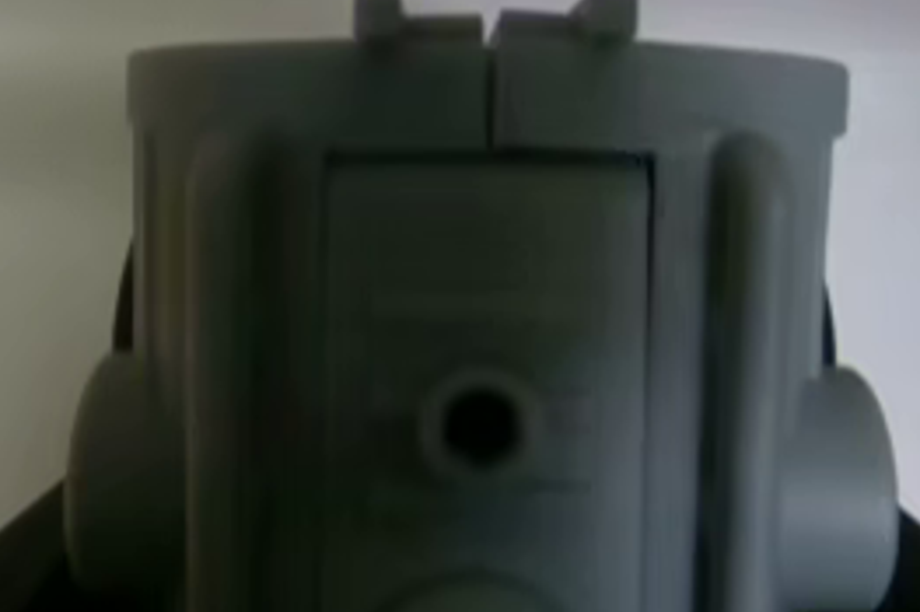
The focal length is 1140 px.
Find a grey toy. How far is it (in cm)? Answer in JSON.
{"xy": [480, 477], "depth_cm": 6.4}
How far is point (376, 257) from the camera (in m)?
0.07
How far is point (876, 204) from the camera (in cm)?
14.9
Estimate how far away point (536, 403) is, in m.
0.07
